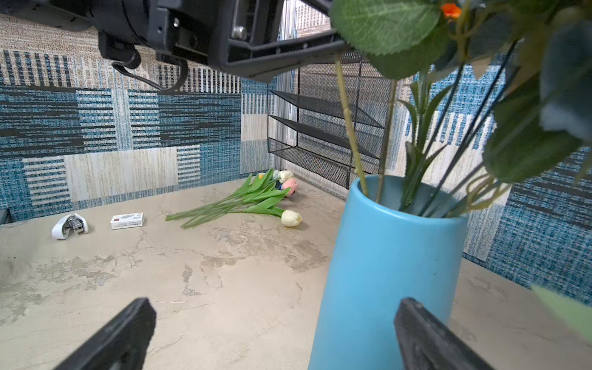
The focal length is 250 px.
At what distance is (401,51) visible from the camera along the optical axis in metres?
0.125

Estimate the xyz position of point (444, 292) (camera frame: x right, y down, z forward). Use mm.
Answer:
(89, 61, 168)

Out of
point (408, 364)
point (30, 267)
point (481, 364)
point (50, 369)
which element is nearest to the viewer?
point (481, 364)

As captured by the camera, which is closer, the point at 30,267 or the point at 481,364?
the point at 481,364

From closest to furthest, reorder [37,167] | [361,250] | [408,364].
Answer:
[408,364], [361,250], [37,167]

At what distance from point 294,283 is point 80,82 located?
2.020ft

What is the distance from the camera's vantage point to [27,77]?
471 mm

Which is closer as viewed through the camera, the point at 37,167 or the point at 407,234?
the point at 407,234

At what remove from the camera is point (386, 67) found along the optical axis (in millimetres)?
135

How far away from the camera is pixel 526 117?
0.433ft

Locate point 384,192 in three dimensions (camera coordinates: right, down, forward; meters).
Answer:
(0.068, 0.005, 0.208)

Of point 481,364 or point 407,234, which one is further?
point 407,234

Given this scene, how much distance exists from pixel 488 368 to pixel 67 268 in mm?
520

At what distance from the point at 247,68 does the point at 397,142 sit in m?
0.558

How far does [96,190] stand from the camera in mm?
610

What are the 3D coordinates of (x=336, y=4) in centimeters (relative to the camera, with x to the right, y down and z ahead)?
(2.0, -8.4, 12.4)

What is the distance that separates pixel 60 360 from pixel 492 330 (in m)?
0.528

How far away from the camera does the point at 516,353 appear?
349mm

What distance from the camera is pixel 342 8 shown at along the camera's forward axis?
0.124 meters

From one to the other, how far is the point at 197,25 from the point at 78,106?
0.607m

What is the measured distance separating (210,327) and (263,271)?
12.4cm

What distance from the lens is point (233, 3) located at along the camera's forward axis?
133 mm

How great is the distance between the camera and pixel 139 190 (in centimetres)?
67.9
